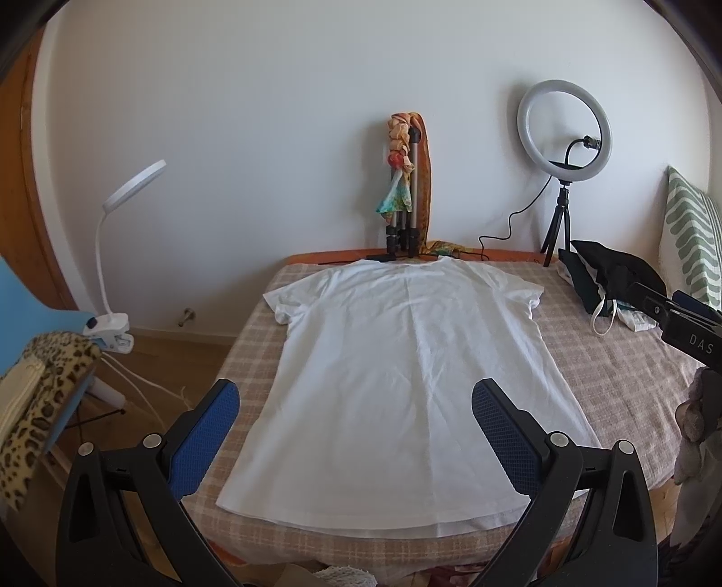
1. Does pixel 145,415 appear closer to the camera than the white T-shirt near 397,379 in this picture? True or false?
False
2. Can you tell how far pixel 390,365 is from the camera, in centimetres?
35.4 centimetres
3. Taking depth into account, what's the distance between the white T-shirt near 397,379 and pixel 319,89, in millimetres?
589 millimetres
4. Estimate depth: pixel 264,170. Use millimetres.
589 millimetres
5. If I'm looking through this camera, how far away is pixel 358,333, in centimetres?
41.2 centimetres
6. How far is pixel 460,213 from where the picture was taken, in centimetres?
61.4 centimetres
